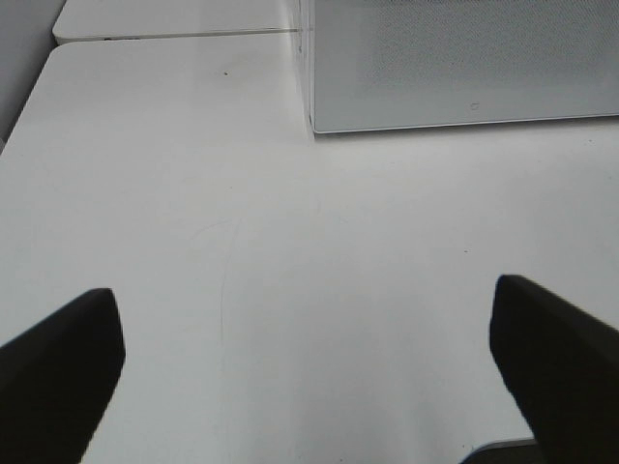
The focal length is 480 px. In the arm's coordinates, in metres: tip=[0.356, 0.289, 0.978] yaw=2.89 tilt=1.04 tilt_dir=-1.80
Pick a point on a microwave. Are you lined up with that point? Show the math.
Microwave: pixel (388, 63)
Going straight down, the gripper lands: below the picture
Gap right in the picture ≈ 0.078 m
Gap up in the picture ≈ 0.366 m
Picture right, in the arm's axes = (cos(yaw), sin(yaw)) = (cos(2.89), sin(2.89)) = (-0.969, 0.249)
Picture up, in the arm's axes = (-sin(yaw), cos(yaw)) = (-0.249, -0.969)
Move = gap right × picture right + gap up × picture up = 0.078 × (-0.969, 0.249) + 0.366 × (-0.249, -0.969) = (-0.167, -0.335) m
New position = tip + move = (0.356, 0.289) + (-0.167, -0.335) = (0.189, -0.046) m
Length of the move = √((-0.167)² + (-0.335)²) = 0.374 m
Lined up (within 0.02 m)? 0.374 ≥ 0.02, so no
